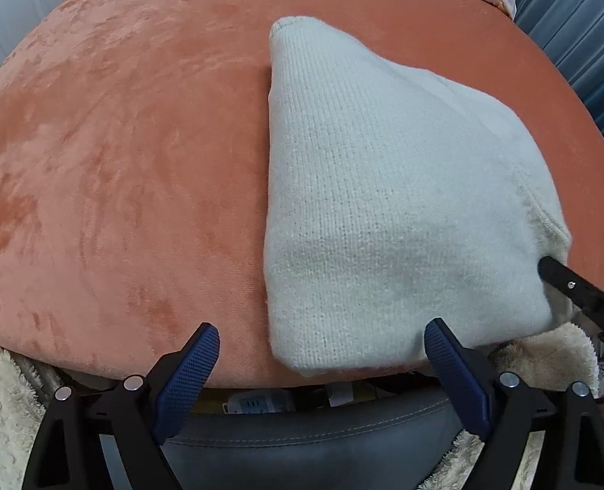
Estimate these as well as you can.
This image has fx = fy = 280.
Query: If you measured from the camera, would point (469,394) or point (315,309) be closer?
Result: Depth-wise, of point (469,394) and point (315,309), the nearer is point (469,394).
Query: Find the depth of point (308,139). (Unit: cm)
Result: Point (308,139) appears at a camera distance of 14.5 cm.
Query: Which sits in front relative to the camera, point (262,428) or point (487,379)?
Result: Of the two, point (262,428) and point (487,379), the one nearest the camera is point (487,379).
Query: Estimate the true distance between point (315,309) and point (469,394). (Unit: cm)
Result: A straight line from point (315,309) to point (469,394) would be 7.5 cm long.
